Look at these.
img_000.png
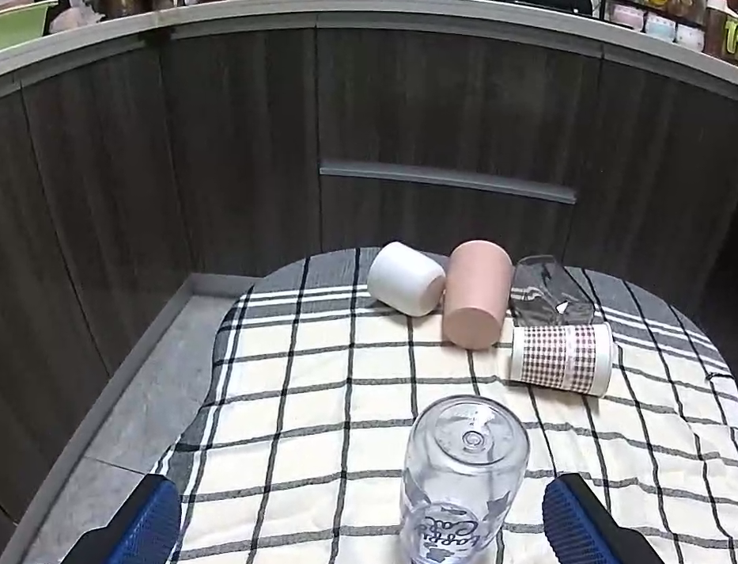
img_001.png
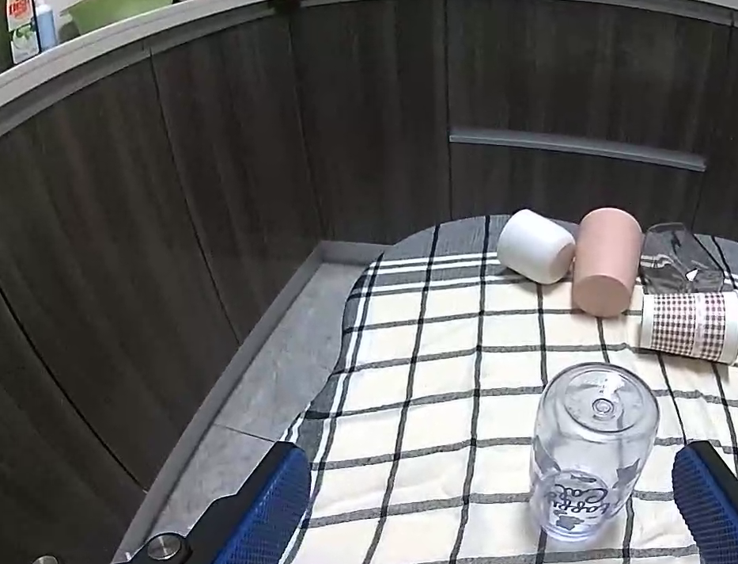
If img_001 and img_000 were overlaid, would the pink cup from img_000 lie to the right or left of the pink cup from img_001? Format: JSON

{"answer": "left"}

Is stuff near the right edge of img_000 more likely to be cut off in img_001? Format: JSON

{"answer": "yes"}

